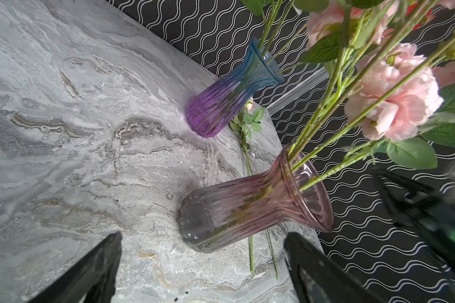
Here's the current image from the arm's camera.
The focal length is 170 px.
### How far is the pale pink bloom @ [407, 108] from the end effector fingertips?
210 mm

### What's the lateral misalignment of the purple vase @ [228, 210] relative to the jaws?
32 mm right

### 60 mm forward along the gripper axis — would that still leave it short of the purple vase @ [228, 210]?
Yes

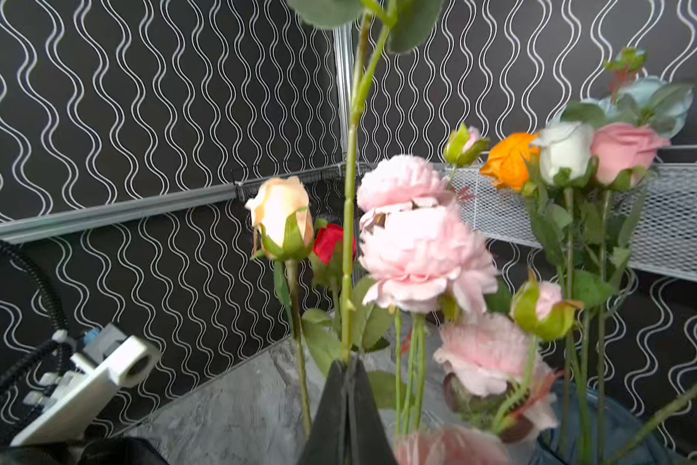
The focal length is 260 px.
### How far is the green stem @ [606, 193] from the end effector fingertips?
312 mm

